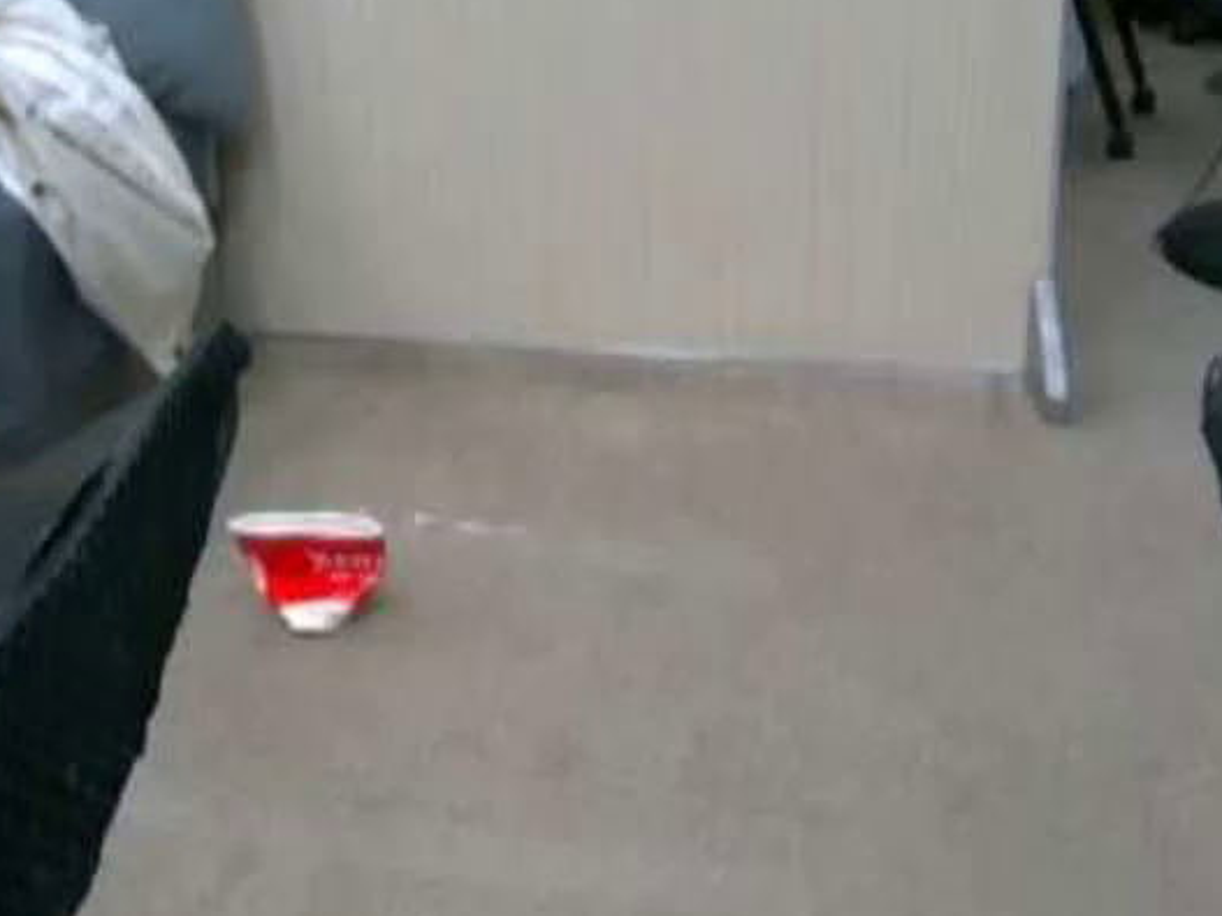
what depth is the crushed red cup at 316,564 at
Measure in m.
The estimated depth of the crushed red cup at 316,564 from the camera is 1.105 metres.
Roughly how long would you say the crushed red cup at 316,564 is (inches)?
Judging from the image, the crushed red cup at 316,564 is about 5.2 inches long.
